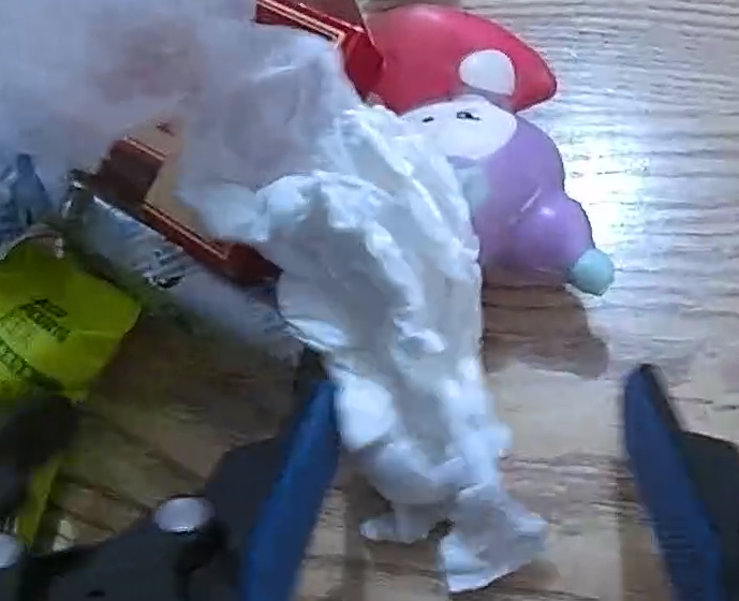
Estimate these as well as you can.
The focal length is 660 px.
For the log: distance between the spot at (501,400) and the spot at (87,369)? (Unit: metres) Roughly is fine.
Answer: 0.10
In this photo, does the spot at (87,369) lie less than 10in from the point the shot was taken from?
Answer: yes
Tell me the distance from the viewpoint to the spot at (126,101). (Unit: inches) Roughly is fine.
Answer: 4
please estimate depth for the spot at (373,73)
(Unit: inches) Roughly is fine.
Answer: 5
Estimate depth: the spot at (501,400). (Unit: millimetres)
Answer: 140
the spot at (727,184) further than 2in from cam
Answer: yes
